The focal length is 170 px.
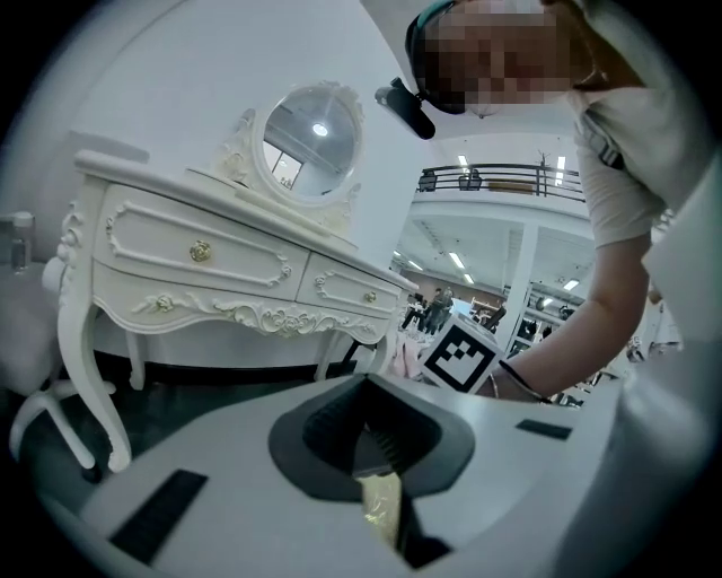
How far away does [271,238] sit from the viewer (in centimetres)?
28.9

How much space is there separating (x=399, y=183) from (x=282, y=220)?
1026 mm

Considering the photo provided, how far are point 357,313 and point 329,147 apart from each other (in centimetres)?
81.1

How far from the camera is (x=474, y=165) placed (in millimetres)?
2449

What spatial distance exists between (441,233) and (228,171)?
13.575 feet

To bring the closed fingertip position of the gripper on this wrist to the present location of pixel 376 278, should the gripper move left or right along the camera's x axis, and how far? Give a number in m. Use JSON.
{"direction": "right", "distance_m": 0.041}

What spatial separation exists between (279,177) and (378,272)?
586 mm

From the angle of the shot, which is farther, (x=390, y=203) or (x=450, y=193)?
(x=450, y=193)

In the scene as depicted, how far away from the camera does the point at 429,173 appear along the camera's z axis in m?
3.179

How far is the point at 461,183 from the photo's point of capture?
2.660 meters

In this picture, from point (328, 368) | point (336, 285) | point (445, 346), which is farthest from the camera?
point (328, 368)

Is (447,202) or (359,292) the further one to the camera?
(447,202)

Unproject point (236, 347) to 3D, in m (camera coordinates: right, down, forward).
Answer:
(-0.571, 0.267, 0.671)

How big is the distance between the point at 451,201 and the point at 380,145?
2377 mm

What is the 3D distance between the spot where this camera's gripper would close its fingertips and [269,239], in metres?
0.288

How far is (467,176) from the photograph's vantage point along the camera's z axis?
2.535m

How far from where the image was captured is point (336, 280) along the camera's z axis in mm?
418

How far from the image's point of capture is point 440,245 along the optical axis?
435.5 centimetres

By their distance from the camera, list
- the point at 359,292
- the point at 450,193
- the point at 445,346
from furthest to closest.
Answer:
the point at 450,193
the point at 359,292
the point at 445,346

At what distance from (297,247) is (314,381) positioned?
3.127 feet

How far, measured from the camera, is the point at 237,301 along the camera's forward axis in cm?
28.1

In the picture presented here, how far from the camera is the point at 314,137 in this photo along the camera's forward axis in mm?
630

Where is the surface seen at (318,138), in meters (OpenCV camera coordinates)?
(-0.193, -0.722, 0.644)

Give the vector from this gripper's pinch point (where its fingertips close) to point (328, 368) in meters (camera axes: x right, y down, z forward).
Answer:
(-0.197, 0.437, 0.884)

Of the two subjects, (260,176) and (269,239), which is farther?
(260,176)

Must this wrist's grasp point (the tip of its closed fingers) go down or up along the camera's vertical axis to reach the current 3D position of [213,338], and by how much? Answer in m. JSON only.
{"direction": "down", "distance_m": 0.157}

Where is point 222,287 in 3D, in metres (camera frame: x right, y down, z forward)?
(-0.240, -0.004, 0.254)
